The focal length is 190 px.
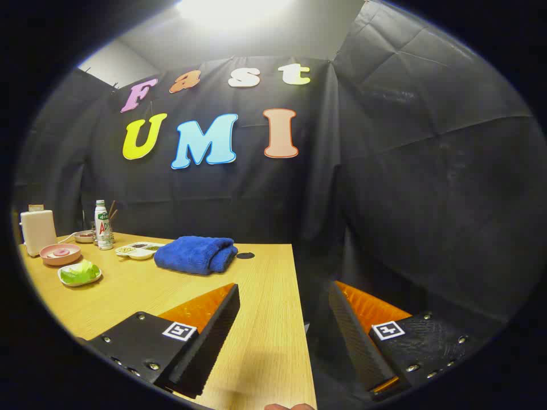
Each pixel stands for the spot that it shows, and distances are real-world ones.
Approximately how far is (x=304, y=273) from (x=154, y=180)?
802 millimetres

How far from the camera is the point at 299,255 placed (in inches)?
27.13

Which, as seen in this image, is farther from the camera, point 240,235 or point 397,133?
point 240,235

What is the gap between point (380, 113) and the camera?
454mm

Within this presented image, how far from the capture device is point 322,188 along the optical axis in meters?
0.638

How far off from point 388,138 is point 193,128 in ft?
2.501

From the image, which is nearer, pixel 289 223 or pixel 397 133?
pixel 397 133

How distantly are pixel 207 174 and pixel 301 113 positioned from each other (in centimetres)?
43.5

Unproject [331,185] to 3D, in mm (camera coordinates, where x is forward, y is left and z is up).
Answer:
(636, -206, 79)

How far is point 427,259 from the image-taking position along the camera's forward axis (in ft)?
1.209

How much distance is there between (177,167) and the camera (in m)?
0.707

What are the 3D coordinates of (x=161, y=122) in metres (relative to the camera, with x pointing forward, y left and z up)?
(0.709, 0.558, 0.469)

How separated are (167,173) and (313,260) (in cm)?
74.2

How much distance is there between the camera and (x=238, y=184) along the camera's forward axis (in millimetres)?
679

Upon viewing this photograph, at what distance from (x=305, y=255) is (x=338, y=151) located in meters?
0.463

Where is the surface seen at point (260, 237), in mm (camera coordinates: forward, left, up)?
(688, 49, -137)

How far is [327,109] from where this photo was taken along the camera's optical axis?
0.525 m

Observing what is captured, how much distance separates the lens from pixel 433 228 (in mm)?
372

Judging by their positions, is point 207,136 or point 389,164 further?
point 207,136

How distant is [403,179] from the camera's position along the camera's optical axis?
0.466m
